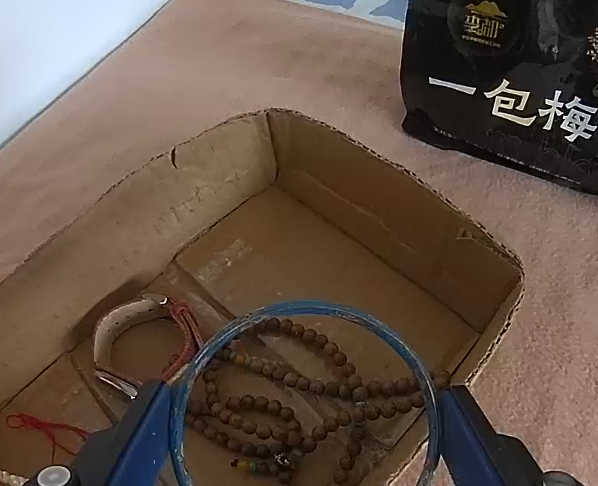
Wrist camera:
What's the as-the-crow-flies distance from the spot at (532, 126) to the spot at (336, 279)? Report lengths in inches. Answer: around 6.3 in
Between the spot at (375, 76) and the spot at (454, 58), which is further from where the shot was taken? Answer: the spot at (375, 76)
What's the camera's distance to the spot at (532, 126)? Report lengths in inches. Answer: around 10.2 in
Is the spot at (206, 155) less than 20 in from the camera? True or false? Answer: true
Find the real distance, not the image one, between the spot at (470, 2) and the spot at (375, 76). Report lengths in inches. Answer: around 5.0 in
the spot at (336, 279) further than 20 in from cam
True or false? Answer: false
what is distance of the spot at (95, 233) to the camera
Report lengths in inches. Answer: around 8.4 in
